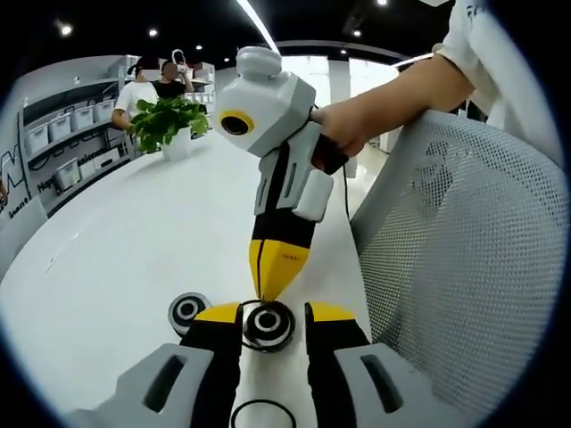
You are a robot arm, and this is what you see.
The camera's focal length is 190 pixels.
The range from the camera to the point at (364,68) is 151 in.
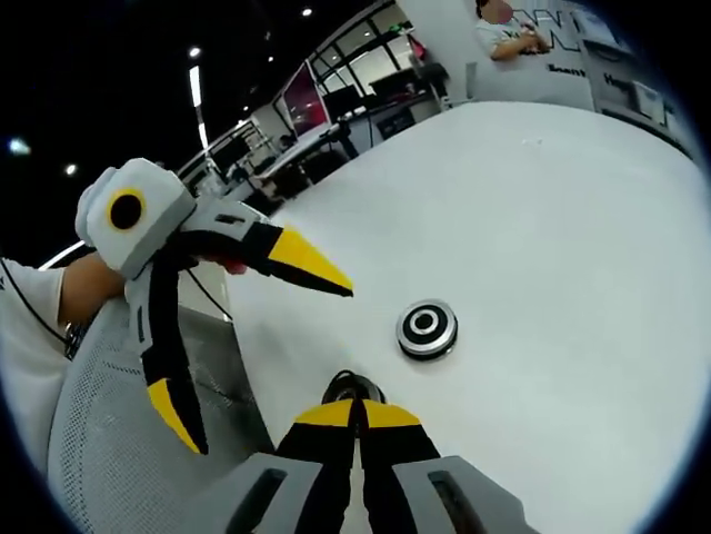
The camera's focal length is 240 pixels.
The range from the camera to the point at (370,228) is 12 in.
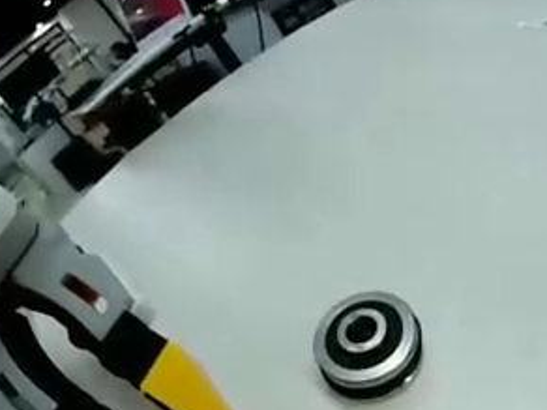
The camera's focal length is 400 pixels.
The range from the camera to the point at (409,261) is 7 in.
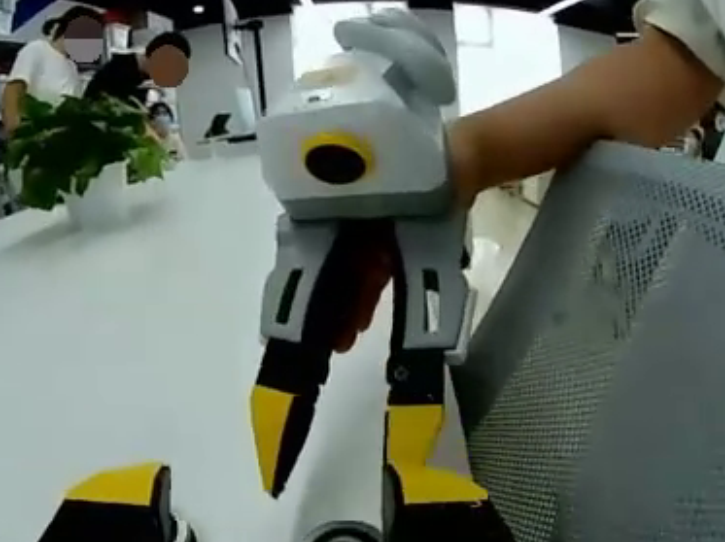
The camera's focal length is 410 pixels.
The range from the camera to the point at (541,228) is 10 in.
